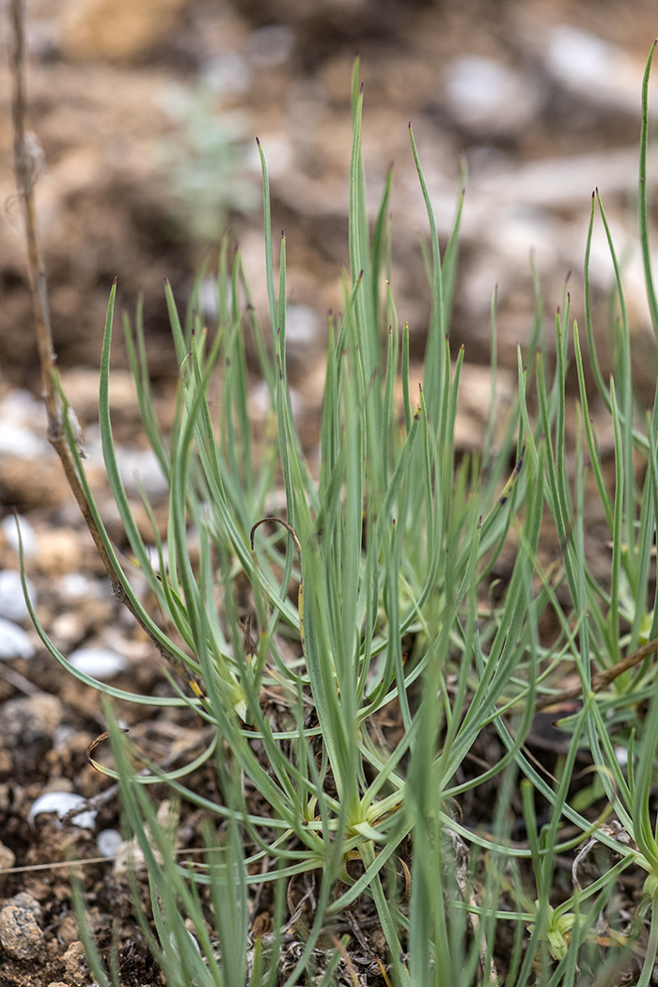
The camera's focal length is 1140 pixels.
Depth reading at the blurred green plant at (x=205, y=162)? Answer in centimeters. 42.3cm
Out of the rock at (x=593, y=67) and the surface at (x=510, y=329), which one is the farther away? the rock at (x=593, y=67)
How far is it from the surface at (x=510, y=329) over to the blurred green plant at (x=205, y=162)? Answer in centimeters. 12.8cm
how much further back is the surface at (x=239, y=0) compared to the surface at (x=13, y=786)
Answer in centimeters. 22.4cm
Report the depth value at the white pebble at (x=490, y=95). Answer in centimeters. 50.2cm
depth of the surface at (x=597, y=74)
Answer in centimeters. 50.5cm
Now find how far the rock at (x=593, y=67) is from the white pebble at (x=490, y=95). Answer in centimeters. 5.0cm
